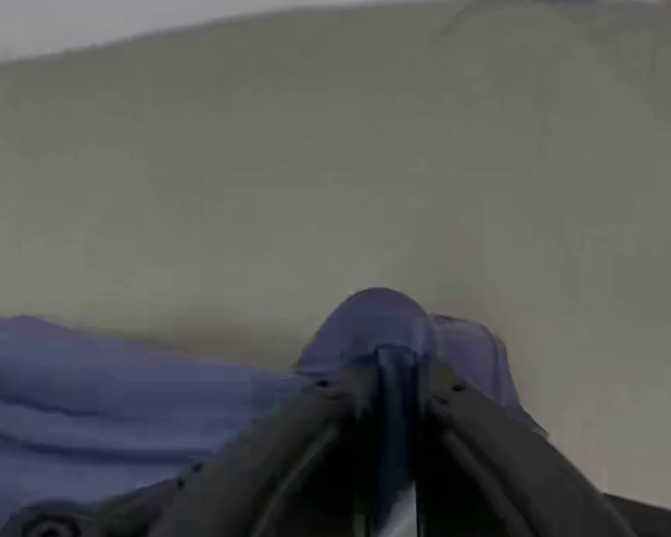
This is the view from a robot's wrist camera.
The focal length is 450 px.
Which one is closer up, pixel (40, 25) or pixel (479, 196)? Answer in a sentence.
That would be pixel (479, 196).
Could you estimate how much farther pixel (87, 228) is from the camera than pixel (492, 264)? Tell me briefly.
3.9 inches, approximately.
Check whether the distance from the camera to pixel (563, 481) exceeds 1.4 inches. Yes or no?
yes
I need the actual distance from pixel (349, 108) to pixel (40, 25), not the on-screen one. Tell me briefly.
approx 35.6 inches
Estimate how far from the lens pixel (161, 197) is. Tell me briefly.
Roughly 19.9 inches.
